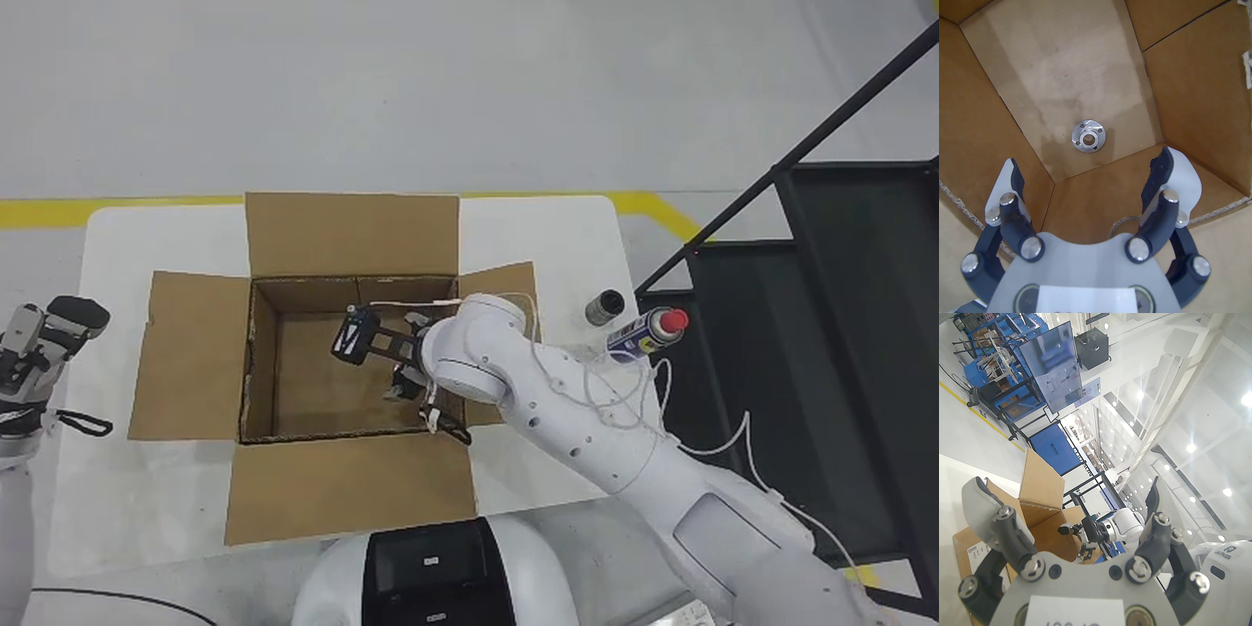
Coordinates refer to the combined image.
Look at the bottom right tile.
So how far away from us is pixel (1158, 323) in this picture? Round it. 11 feet
So how far away from us is pixel (1008, 396) in this picture? Round it. 8 feet
Tell me: pixel (1105, 460) or pixel (1006, 395), which is nearer the camera? Pixel (1006, 395)
Which is nearer to the camera, would you say: pixel (1130, 424) or pixel (1218, 580)? Pixel (1218, 580)
How far is pixel (1107, 357) from where the picture was taken? Round it. 11 feet
